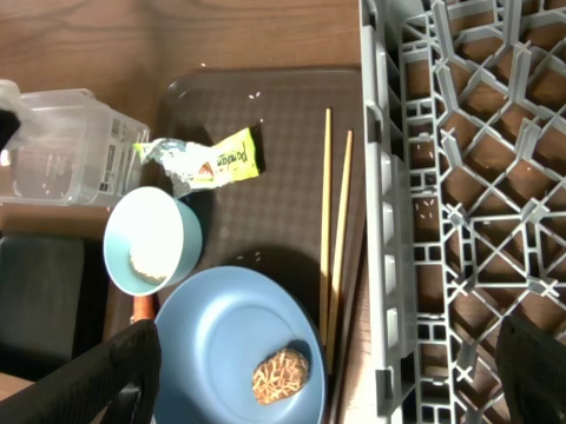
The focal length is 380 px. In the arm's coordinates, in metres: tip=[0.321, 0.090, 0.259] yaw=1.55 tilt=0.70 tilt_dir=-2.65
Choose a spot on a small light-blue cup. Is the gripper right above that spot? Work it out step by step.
Small light-blue cup: pixel (147, 211)
Spot straight below the gripper: (445, 298)
Gap right in the image ≈ -0.330 m
Gap up in the image ≈ 0.092 m
Image right, in the arm's axes = (cos(yaw), sin(yaw)) = (cos(1.55), sin(1.55)) = (0.021, 1.000)
Image up, in the arm's axes = (-sin(yaw), cos(yaw)) = (-1.000, 0.021)
Move = gap right · image right + gap up · image up = -0.330 · (0.021, 1.000) + 0.092 · (-1.000, 0.021) = (-0.099, -0.328) m
Goal = tip + move = (0.321, 0.090) + (-0.099, -0.328) = (0.222, -0.238) m
Length of the move = √((-0.099)² + (-0.328)²) = 0.343 m
Lined up (within 0.02 m)? 0.343 ≥ 0.02, so no
